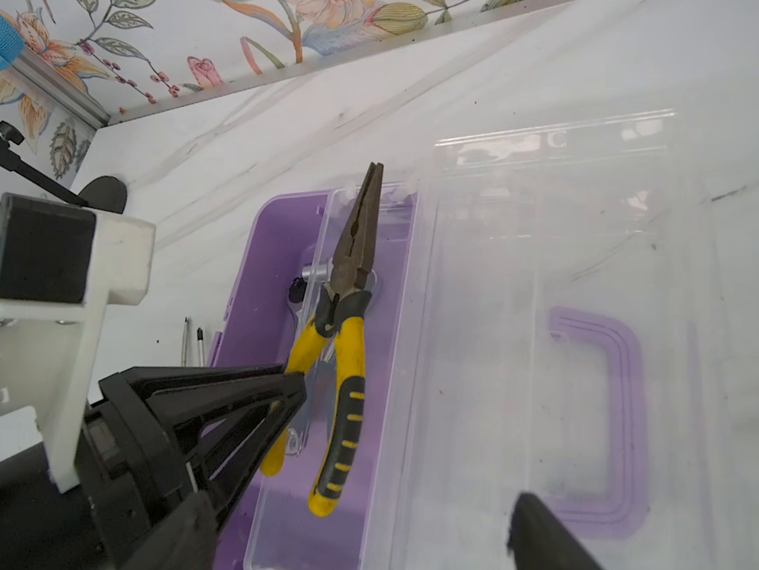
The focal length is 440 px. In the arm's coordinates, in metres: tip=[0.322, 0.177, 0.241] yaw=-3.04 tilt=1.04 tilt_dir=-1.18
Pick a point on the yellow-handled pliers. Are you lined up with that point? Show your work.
Yellow-handled pliers: at (337, 321)
Where the gripper would land if lowered straight down: (513, 528)
Offset right in the picture ≈ -0.049 m
Offset up in the picture ≈ 0.085 m
Picture right, in the arm's axes = (cos(yaw), sin(yaw)) = (cos(-3.04), sin(-3.04)) = (-0.995, -0.101)
Picture up, in the arm's axes = (-sin(yaw), cos(yaw)) = (0.101, -0.995)
Move = offset right * picture right + offset up * picture up = -0.049 * (-0.995, -0.101) + 0.085 * (0.101, -0.995) = (0.057, -0.080) m
New position = tip + move = (0.322, 0.177) + (0.057, -0.080) = (0.379, 0.097) m
Distance to move = sqrt(0.057^2 + (-0.080)^2) = 0.098 m
Lined up (within 0.02 m)? 0.098 >= 0.02, so no
